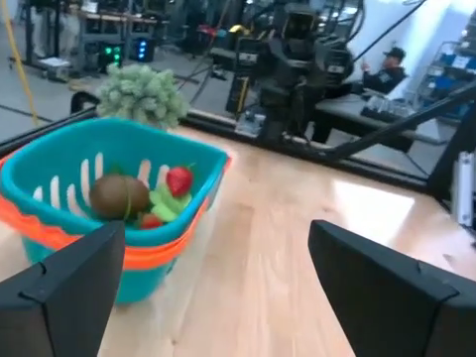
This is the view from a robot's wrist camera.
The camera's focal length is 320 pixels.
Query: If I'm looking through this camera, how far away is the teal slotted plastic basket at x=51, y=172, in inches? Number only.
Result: 12.2
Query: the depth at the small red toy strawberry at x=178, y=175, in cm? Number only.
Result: 35.9
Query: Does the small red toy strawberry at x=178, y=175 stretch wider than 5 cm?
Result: No
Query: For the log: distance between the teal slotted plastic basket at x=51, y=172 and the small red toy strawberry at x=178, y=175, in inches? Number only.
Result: 5.2
